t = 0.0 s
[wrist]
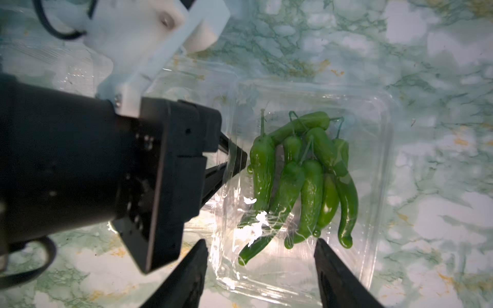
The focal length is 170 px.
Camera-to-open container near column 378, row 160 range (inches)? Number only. 7.7
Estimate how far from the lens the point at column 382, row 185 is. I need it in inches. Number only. 7.7
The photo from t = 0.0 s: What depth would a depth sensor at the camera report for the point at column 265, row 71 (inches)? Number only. 7.9
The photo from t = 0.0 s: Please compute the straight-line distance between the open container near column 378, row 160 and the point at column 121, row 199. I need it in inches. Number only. 9.2
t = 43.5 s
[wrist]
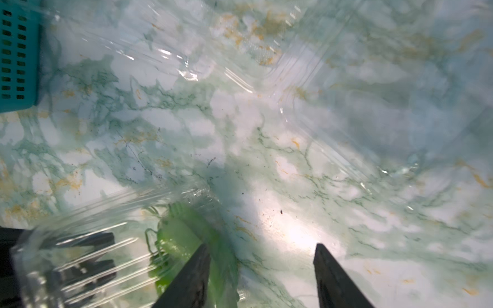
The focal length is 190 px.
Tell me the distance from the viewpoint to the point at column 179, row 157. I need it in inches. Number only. 8.0
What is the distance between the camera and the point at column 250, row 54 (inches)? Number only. 6.5
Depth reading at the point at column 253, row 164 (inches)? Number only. 7.0
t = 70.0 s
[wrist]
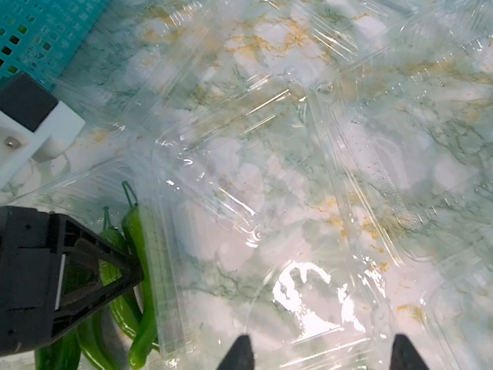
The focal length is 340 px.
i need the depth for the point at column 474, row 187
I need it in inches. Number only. 8.9
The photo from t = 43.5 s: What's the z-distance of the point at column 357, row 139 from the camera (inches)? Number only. 5.8
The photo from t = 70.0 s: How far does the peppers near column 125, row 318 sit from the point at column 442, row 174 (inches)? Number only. 10.2
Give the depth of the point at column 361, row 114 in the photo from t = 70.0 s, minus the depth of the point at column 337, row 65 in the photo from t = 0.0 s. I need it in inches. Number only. 2.8
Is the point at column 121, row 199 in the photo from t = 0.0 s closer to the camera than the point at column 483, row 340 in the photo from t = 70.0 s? yes
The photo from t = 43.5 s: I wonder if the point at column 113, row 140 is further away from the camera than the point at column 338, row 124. yes
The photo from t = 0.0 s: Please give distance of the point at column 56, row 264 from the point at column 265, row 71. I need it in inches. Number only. 14.0
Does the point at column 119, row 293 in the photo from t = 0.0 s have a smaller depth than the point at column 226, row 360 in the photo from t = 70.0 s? no
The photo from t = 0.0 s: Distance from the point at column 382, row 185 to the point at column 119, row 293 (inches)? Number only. 13.7
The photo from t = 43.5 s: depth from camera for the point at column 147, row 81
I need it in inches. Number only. 8.1
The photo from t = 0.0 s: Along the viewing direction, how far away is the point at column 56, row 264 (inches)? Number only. 8.9
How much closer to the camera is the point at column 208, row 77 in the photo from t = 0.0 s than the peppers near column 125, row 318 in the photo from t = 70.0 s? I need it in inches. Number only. 2.9
